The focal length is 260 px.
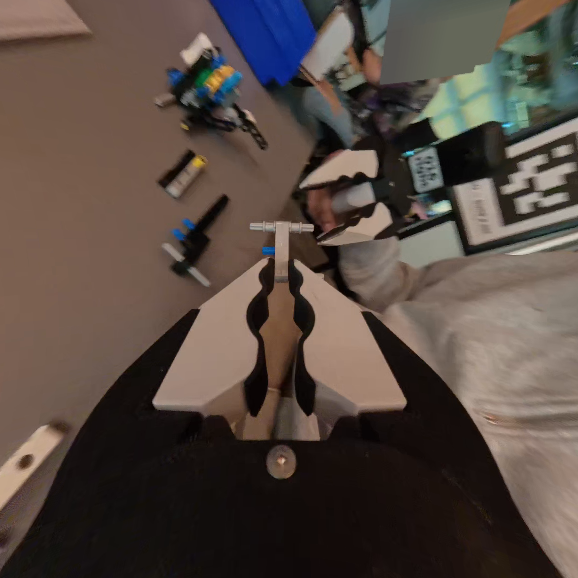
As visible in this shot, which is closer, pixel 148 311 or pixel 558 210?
pixel 148 311

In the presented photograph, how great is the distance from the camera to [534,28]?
137.51 inches

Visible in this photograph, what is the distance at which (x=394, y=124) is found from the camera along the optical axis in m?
1.724

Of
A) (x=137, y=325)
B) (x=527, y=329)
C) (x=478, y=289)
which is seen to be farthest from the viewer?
(x=478, y=289)

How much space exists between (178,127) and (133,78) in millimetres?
43

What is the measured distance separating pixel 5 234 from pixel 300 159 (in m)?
0.420

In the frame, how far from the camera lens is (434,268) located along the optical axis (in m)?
0.370

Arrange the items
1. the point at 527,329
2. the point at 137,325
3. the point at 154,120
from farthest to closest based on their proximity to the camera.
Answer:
the point at 527,329 → the point at 154,120 → the point at 137,325

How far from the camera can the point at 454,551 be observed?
0.041 metres

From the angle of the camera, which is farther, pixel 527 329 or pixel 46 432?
pixel 527 329

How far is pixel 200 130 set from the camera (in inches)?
9.81

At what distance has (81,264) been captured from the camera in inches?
5.31

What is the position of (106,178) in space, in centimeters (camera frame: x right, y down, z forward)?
(-11.5, -7.0, 15.9)

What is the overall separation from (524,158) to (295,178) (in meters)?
0.547

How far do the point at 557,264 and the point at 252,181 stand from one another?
1.124 feet

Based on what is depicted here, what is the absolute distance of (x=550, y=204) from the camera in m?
0.585

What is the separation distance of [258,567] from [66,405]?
121 millimetres

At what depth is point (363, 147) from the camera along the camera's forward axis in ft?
0.763

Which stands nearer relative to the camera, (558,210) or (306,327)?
(306,327)

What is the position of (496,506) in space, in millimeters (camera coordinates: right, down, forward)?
(38, 40, 49)

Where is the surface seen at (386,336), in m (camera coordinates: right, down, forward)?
(0.031, 0.015, 0.085)

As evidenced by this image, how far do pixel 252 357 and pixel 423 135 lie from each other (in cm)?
228.3

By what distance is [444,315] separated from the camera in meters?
0.266
